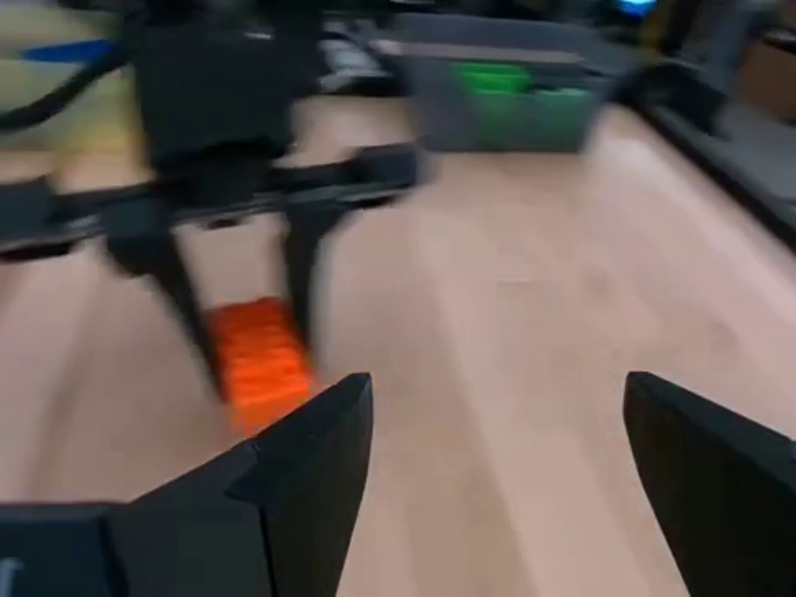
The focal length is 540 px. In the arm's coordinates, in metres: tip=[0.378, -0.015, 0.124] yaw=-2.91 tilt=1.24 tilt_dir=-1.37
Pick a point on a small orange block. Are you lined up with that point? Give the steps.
Small orange block: at (267, 378)
Going straight down, the gripper lands: below the picture
Error right in the picture ≈ -0.075 m
Error up in the picture ≈ 0.079 m
Picture right, in the arm's axes = (cos(yaw), sin(yaw)) = (cos(-2.91), sin(-2.91)) = (-0.973, -0.230)
Picture up, in the arm's axes = (-sin(yaw), cos(yaw)) = (0.230, -0.973)
Move = error right · picture right + error up · picture up = -0.075 · (-0.973, -0.230) + 0.079 · (0.230, -0.973) = (0.091, -0.060) m
Target = tip + move = (0.378, -0.015) + (0.091, -0.060) = (0.469, -0.075) m
Length of the move = √(0.091² + (-0.060)²) = 0.109 m
Lined up (within 0.02 m)? 0.109 ≥ 0.02, so no
